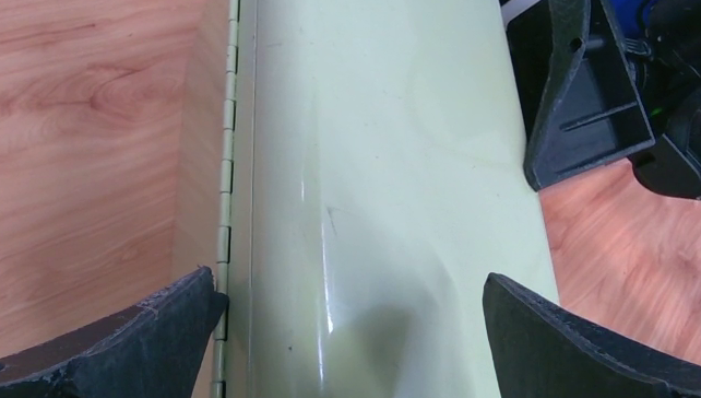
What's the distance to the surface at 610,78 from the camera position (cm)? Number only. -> 24.3
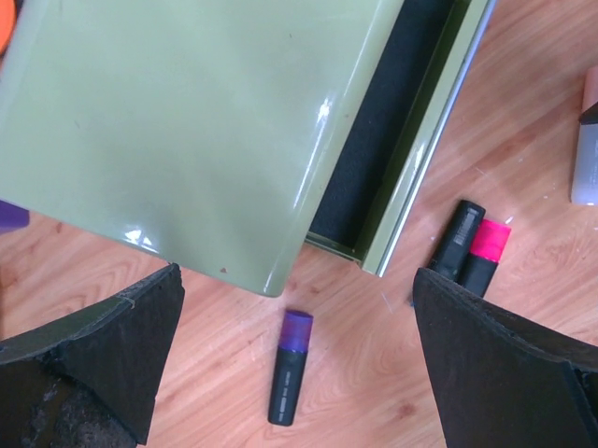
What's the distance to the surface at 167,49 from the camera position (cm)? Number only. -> 16.9
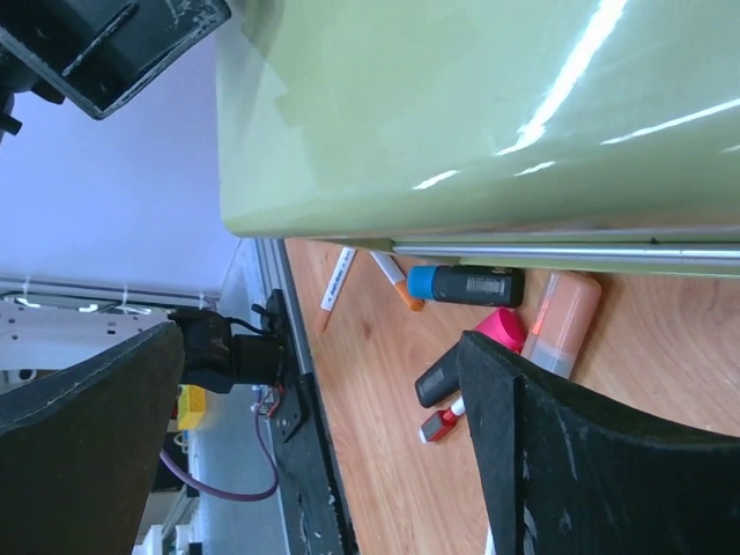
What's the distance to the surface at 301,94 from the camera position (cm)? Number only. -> 17.8
